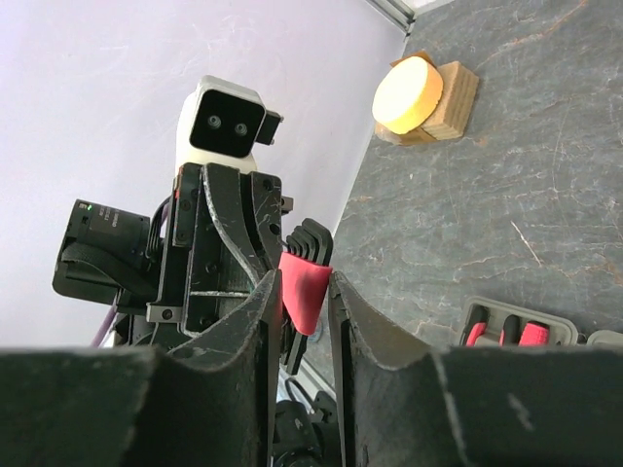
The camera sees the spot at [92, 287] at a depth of 0.279m.
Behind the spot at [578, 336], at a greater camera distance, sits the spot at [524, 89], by 0.148m.
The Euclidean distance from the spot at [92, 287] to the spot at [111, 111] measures 0.413m.
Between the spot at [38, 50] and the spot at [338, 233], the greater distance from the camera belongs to the spot at [338, 233].
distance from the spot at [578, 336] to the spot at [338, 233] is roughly 0.454m
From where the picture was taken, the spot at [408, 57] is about 0.568m away.
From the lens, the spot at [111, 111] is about 0.588m away.
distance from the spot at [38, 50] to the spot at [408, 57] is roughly 0.530m
